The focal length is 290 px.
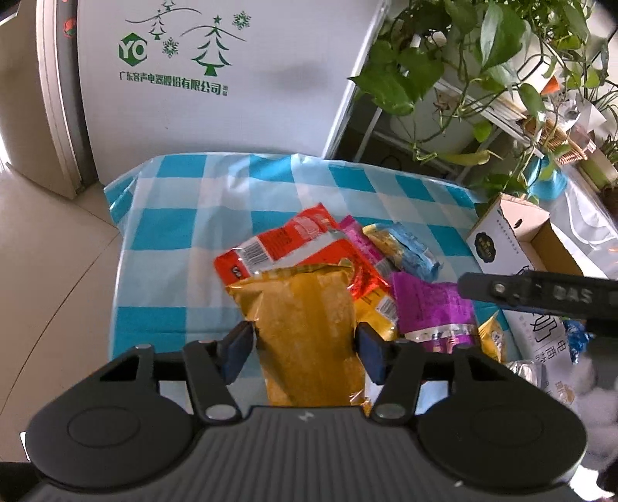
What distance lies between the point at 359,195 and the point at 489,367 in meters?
0.302

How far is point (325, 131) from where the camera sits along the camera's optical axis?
1.144 feet

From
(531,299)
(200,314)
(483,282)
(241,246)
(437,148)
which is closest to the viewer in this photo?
(531,299)

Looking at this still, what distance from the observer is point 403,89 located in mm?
243

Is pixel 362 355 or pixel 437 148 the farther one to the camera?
pixel 437 148

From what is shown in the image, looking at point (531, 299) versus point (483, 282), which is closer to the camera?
point (531, 299)

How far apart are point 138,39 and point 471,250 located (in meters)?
0.572

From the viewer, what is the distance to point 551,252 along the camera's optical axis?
1.150 ft

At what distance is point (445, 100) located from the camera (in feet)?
0.974

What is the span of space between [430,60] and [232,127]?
28.4 centimetres

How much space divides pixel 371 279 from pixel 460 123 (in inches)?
20.05

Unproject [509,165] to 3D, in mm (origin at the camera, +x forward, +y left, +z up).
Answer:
(358, -325, 150)

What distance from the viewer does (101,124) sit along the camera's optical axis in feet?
1.389

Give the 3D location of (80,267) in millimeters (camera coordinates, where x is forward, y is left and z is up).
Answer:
(465, 468, -18)

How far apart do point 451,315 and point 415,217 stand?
0.184 m

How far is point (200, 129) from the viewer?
1.274ft

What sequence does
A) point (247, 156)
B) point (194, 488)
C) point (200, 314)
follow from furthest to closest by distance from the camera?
point (247, 156), point (200, 314), point (194, 488)

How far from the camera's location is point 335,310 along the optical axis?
0.128 metres

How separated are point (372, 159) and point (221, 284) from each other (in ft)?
1.834

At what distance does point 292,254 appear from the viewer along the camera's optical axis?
0.207 m

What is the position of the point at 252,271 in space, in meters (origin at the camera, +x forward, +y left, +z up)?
(0.205, 0.038, -0.009)

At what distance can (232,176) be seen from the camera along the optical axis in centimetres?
31.1

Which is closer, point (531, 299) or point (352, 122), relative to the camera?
point (531, 299)
